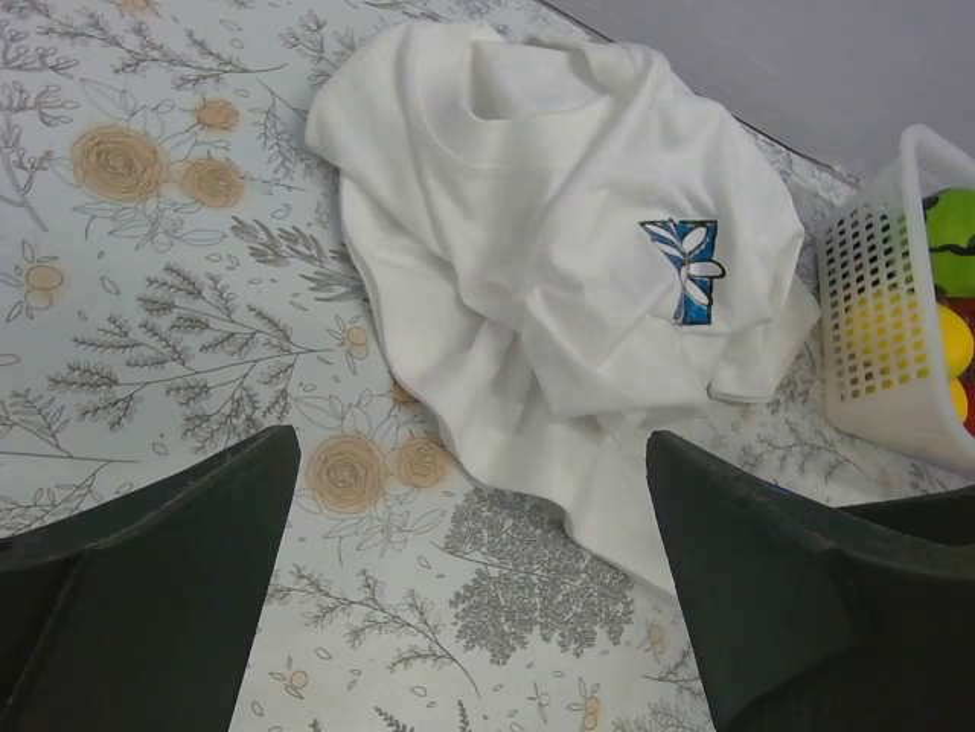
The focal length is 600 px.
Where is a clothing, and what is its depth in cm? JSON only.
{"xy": [573, 240], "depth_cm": 30.8}
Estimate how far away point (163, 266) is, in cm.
27.7
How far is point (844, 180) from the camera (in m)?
0.611
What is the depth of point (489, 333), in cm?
33.3
